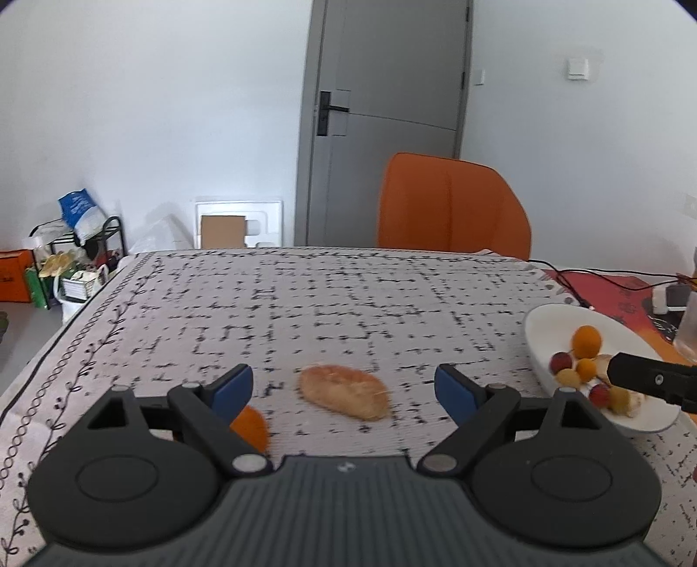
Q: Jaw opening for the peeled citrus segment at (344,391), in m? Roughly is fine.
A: About 0.04 meters across.
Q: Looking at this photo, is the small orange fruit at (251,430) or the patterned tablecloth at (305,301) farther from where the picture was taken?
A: It would be the patterned tablecloth.
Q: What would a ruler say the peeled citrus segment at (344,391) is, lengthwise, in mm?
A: around 70 millimeters
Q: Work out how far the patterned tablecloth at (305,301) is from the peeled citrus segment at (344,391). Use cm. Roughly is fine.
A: Looks like 15 centimeters.
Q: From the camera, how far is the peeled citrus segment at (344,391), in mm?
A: It's roughly 225 millimeters from the lens.
